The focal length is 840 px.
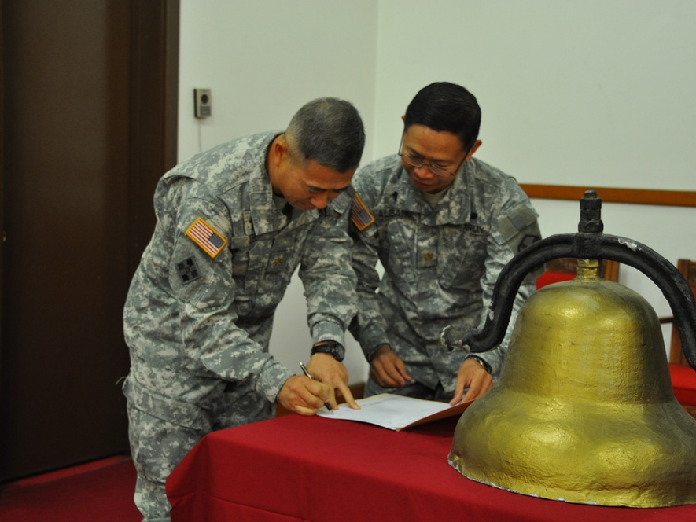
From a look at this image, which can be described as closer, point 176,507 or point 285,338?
point 176,507

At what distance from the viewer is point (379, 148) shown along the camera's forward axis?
4.46 m

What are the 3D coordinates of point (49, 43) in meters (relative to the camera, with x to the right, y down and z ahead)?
(-1.09, -0.80, 3.07)

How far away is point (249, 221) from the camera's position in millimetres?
1794

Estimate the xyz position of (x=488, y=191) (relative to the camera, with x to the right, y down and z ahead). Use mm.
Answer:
(364, -180, 2166)

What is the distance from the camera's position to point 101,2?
3227 millimetres

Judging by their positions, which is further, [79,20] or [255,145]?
[79,20]

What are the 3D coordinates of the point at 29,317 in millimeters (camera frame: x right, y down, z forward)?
(-1182, 212, 3114)

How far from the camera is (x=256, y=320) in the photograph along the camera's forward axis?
78.5 inches

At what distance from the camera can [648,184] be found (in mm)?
3639

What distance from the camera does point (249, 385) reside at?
1.99 meters

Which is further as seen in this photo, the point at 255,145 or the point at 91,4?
the point at 91,4

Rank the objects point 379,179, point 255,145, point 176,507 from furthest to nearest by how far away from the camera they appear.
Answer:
1. point 379,179
2. point 255,145
3. point 176,507

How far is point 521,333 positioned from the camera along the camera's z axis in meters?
1.20

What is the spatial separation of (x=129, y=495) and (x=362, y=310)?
1390 millimetres

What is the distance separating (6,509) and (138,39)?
1.82m

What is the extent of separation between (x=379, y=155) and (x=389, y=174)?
2289mm

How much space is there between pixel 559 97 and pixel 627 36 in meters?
0.39

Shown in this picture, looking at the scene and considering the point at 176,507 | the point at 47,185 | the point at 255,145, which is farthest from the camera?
the point at 47,185

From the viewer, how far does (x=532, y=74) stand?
3.94m

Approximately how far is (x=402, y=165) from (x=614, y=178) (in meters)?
1.90

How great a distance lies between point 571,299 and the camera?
1139 mm

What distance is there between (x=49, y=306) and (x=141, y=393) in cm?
139
